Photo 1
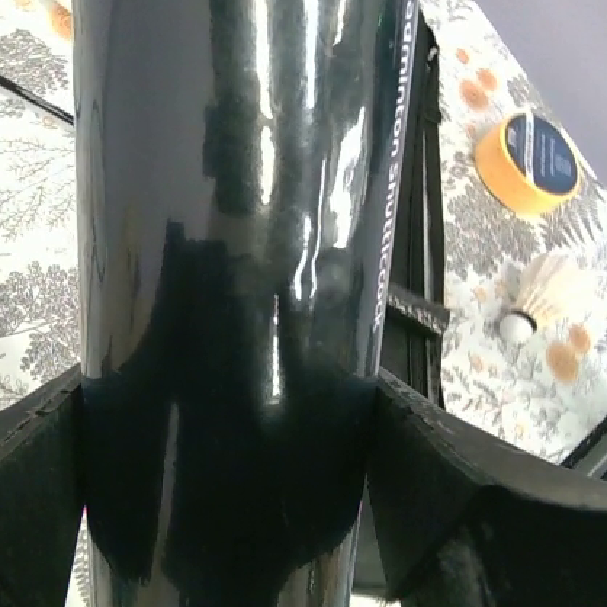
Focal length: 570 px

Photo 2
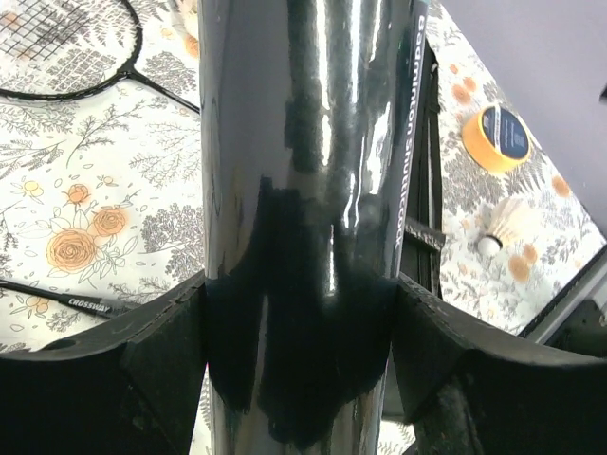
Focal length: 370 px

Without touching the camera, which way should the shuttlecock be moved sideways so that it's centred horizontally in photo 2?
left
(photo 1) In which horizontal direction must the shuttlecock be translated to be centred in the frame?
left
